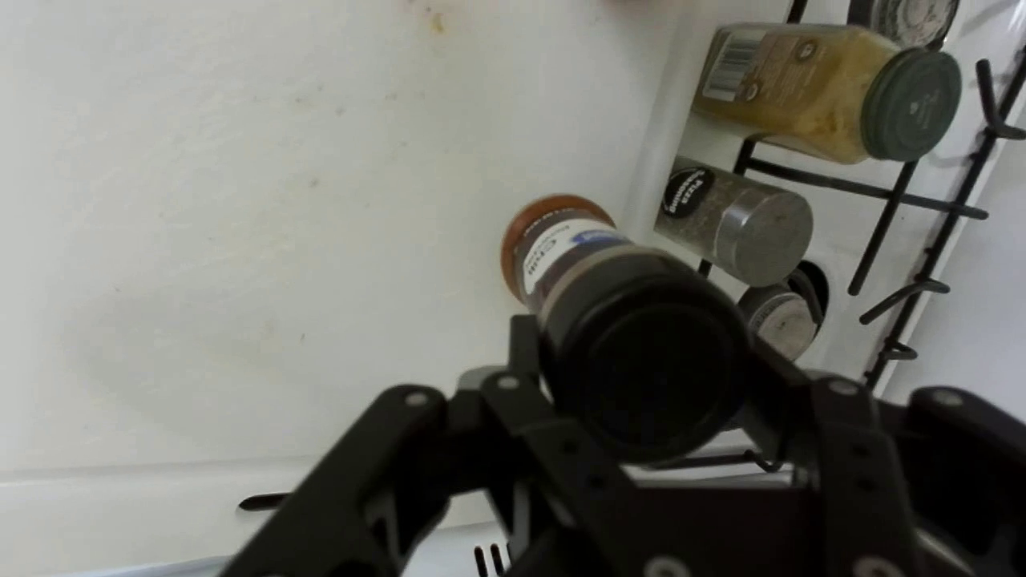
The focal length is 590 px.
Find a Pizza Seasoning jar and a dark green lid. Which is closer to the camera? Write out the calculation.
Pizza Seasoning jar: pixel (733, 220), depth ~ 25.5 cm
Dark green lid: pixel (913, 106), depth ~ 22.9 cm
Comparison: 22.9 < 25.5
Closer: dark green lid
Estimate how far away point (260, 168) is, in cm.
21.4
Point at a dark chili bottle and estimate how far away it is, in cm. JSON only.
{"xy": [561, 252], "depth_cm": 17.5}
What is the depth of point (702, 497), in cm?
9.3
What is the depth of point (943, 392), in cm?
11.8
